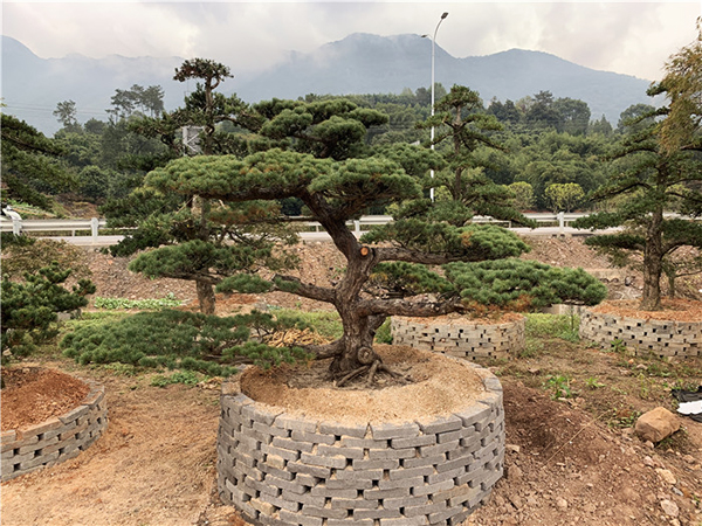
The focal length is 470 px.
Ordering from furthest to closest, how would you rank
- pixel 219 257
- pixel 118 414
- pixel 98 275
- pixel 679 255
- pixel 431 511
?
pixel 679 255 → pixel 98 275 → pixel 118 414 → pixel 219 257 → pixel 431 511

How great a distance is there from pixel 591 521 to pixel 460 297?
2.29 m

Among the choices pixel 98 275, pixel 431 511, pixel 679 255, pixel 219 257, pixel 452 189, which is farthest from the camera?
pixel 679 255

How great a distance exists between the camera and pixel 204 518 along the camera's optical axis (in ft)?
13.3

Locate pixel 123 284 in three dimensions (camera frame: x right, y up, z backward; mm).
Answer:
(-6912, -657, -14141)

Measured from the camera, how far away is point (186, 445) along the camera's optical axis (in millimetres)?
5344

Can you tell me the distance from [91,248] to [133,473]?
12.5 meters

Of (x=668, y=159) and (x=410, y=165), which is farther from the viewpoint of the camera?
(x=668, y=159)

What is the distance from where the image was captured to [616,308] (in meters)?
9.86

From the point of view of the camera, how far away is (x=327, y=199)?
5469mm

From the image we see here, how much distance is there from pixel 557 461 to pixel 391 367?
2002mm

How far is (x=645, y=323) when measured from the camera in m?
8.84

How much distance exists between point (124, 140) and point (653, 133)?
3269 centimetres

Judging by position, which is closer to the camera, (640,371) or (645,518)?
(645,518)

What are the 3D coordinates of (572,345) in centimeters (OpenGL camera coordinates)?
(452, -168, -950)

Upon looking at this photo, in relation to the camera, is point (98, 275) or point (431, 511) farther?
point (98, 275)

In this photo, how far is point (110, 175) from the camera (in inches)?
1187

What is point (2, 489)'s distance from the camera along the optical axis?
14.5 feet

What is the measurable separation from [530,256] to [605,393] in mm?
11567

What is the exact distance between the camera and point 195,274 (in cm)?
486

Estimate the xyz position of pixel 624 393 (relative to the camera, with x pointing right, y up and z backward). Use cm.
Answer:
(392, -187, -669)

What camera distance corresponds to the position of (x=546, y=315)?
13.0 metres

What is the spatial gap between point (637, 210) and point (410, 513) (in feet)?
25.2
